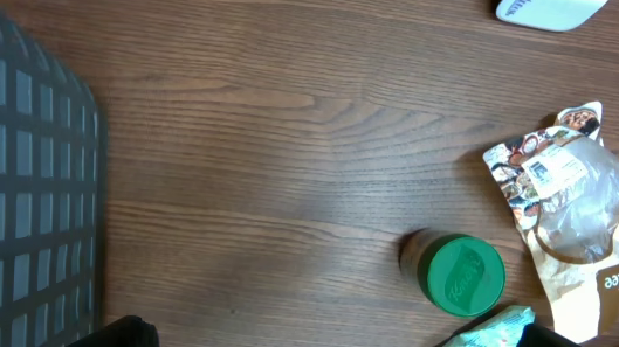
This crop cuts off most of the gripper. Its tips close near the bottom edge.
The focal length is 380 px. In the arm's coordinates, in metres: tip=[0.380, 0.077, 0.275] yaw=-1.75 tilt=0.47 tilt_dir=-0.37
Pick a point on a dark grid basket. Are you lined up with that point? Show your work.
Dark grid basket: at (32, 127)
Going straight down, the gripper lands at: (305, 240)
Gap right in the image ≈ -0.165 m
Gap up in the image ≈ 0.079 m
Image right, in the arm's axes = (cos(yaw), sin(yaw)) = (cos(-1.75), sin(-1.75)) = (-0.178, -0.984)
Image up, in the arm's axes = (-sin(yaw), cos(yaw)) = (0.984, -0.178)
Move = gap right · image right + gap up · image up = -0.165 · (-0.178, -0.984) + 0.079 · (0.984, -0.178) = (0.107, 0.148) m
Target = tip + move = (0.380, 0.077) + (0.107, 0.148) = (0.487, 0.225) m
Distance to move = √(0.107² + 0.148²) = 0.183 m
Lined up (within 0.02 m)? 0.183 ≥ 0.02, so no
